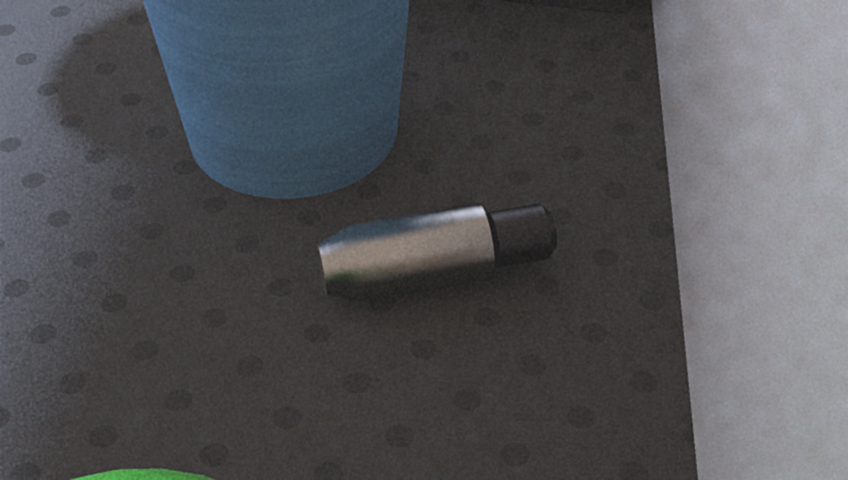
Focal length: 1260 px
How distant is the surface at (209, 8) from the surface at (741, 302)?
1) 7.0 cm 2) 2.7 cm 3) 11.3 cm 4) 4.4 cm
=> 3
In terms of distance from the camera, by what margin does the surface at (346, 62) exceed the surface at (781, 327)?
1) 3.3 cm 2) 9.0 cm 3) 5.5 cm 4) 14.8 cm
=> 2
I'm trying to tell which is farther from the camera, the surface at (209, 8) or the surface at (741, 302).
1) the surface at (209, 8) 2) the surface at (741, 302)
=> 1
From where this photo was taken, how far away is the surface at (58, 478)?
1) 4.6 cm 2) 7.8 cm 3) 13.2 cm 4) 22.3 cm
=> 4
Distance from the surface at (58, 478) to the surface at (781, 327)?
1) 54.2 cm 2) 13.0 cm 3) 20.9 cm 4) 33.7 cm
=> 2
Distance between the surface at (346, 62) and the surface at (390, 331) please
1) 5.4 cm 2) 21.7 cm 3) 10.8 cm 4) 2.7 cm
=> 1
